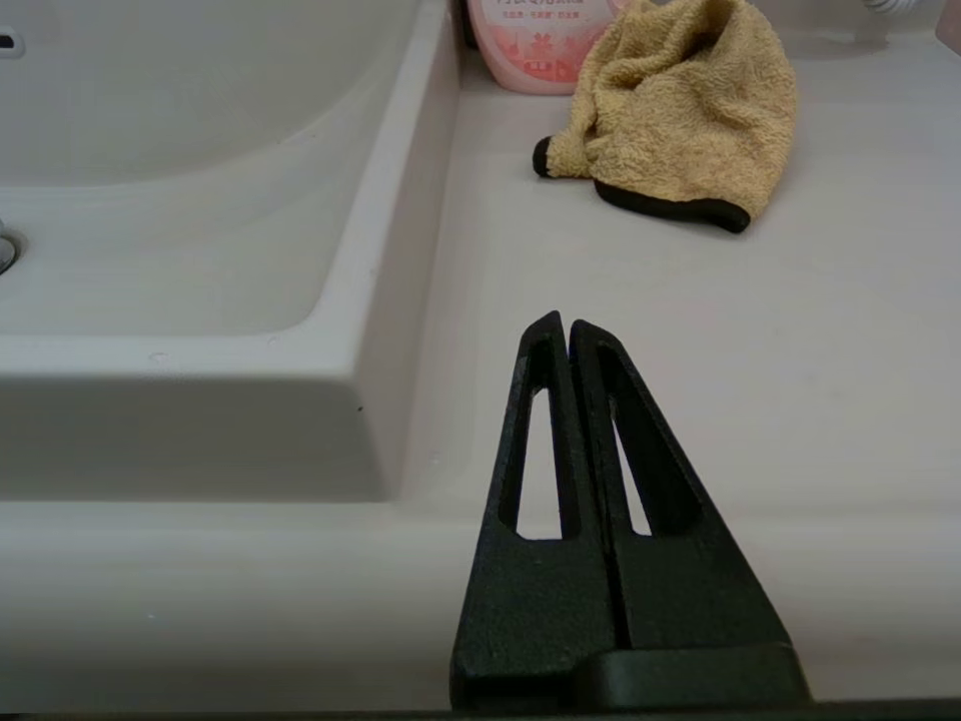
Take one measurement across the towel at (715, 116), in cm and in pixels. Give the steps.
Physical span ≈ 12.3 cm
Edge pixels: (584, 64), (790, 146)
Span in pixels = √((790 - 584)² + (146 - 64)²) = 222 px
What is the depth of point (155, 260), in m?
0.378
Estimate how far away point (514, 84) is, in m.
0.413
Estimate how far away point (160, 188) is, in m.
0.436
